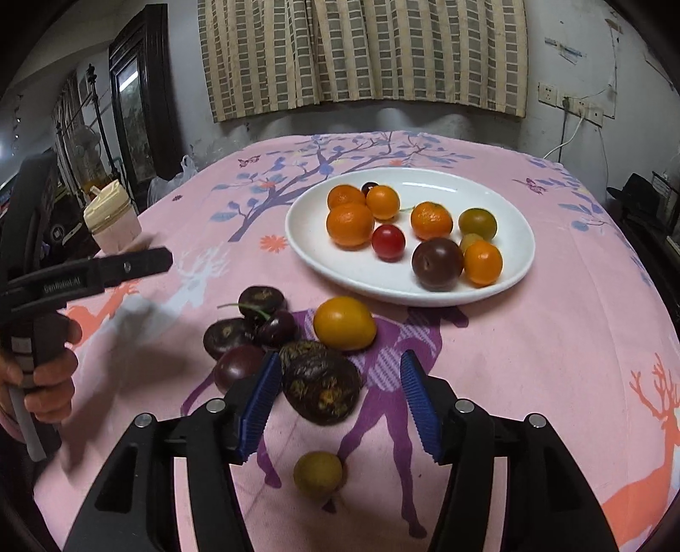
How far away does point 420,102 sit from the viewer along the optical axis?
80.6 centimetres

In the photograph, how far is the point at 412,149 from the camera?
47.3cm

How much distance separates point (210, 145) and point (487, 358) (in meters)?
1.43

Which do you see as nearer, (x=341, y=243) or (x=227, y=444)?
(x=227, y=444)

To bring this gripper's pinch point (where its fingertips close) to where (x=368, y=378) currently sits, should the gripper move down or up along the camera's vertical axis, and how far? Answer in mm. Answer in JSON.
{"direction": "down", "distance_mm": 20}

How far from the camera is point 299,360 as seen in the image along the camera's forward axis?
0.454ft

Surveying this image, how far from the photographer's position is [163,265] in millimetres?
146

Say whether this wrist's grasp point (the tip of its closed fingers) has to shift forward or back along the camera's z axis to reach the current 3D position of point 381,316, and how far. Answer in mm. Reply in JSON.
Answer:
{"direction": "forward", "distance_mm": 63}

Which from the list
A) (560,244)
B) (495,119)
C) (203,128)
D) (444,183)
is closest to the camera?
(560,244)

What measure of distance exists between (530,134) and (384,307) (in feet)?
3.57

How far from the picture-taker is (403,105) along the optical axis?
83.7cm

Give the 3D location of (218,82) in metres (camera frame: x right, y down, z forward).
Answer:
(-0.610, -1.029, 0.882)

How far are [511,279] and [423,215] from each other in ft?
0.35

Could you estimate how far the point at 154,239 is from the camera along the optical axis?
336 mm

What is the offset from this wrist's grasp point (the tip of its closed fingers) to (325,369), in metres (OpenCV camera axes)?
(-0.009, 0.004, 0.000)

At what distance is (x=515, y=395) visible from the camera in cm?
13.1

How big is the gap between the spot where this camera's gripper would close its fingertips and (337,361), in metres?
0.006

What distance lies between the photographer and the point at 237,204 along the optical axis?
37.2 centimetres

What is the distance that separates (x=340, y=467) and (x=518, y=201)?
40.1 centimetres

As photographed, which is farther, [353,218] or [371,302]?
[353,218]

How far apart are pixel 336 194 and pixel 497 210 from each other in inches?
7.47

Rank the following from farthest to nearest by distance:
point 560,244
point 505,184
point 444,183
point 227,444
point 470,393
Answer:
point 505,184 → point 444,183 → point 560,244 → point 470,393 → point 227,444

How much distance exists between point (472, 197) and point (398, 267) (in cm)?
16.6

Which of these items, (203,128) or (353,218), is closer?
(353,218)

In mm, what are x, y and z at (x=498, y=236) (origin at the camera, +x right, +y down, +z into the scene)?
(167, -56, 239)

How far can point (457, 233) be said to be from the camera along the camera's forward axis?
255 mm

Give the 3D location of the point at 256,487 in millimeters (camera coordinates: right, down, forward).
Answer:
(-48, 112, 110)
